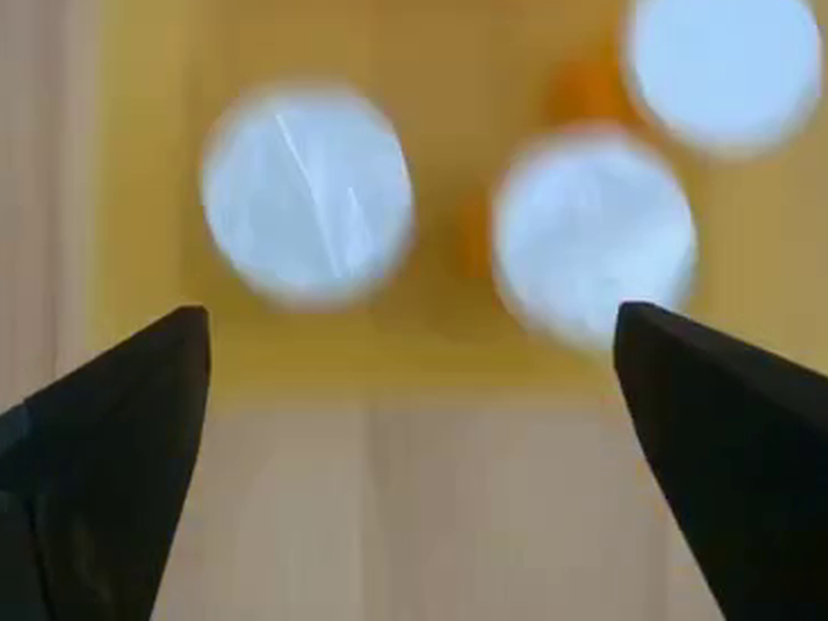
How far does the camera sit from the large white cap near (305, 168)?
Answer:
Approx. 15.5cm.
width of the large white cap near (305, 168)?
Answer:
Approx. 4.3cm.
